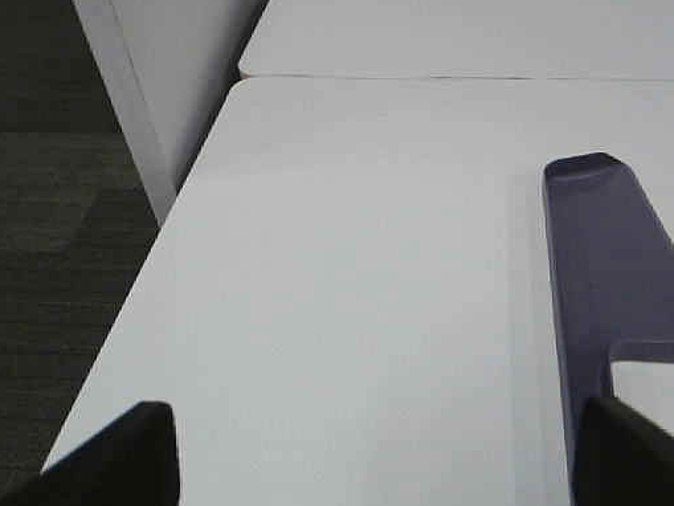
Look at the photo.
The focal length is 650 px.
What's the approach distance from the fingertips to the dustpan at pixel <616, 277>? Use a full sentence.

Projected onto the approach axis, the distance from the fingertips to the dustpan at pixel <616, 277> comes to 0.348 m.

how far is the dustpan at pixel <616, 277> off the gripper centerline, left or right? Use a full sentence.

For the fingers to line up with the dustpan at pixel <616, 277>, the hand should shift 0.183 m right.

